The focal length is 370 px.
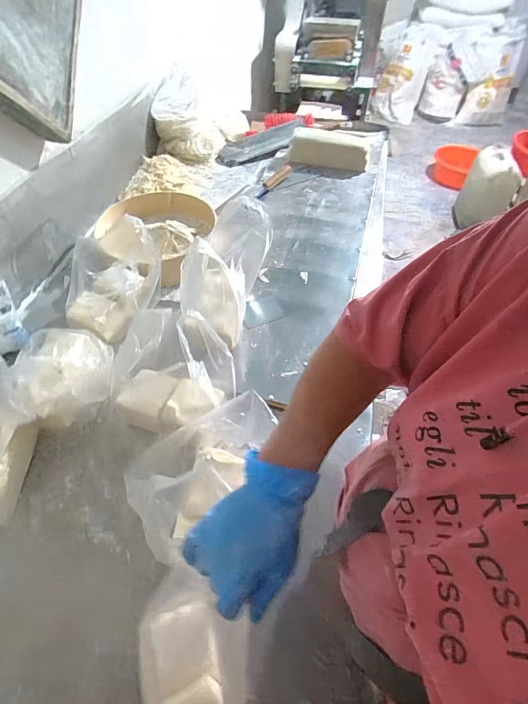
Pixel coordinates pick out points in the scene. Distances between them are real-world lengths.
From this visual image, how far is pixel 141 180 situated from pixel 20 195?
0.484 meters

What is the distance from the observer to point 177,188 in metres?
1.216

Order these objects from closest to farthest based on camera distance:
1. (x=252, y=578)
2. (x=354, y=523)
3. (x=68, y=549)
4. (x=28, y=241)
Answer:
1. (x=252, y=578)
2. (x=354, y=523)
3. (x=68, y=549)
4. (x=28, y=241)

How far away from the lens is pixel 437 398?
271 millimetres

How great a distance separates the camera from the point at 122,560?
522 millimetres

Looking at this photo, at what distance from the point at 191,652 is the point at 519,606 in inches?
14.50

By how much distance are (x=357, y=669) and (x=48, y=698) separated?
1.221 feet

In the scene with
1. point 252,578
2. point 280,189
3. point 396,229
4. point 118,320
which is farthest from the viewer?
point 396,229

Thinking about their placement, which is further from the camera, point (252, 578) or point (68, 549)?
point (68, 549)

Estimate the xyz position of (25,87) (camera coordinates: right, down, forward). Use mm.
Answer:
(-460, -511, 705)

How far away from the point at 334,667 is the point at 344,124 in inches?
66.41

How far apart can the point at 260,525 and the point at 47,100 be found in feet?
3.060

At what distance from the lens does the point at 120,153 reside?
1.259 meters

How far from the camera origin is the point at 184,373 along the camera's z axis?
63.4cm

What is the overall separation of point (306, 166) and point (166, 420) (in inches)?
40.60

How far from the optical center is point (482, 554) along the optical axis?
0.703ft

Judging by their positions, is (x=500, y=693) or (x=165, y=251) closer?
(x=500, y=693)

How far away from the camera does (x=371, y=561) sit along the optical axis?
0.346 m

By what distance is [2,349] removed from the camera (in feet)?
2.435

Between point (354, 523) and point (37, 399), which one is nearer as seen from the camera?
point (354, 523)

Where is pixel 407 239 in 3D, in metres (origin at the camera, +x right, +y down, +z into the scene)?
(1.006, -0.794, 2.573)

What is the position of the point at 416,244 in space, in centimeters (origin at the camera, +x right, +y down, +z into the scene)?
(106.1, -74.6, 254.6)

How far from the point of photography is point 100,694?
0.438m
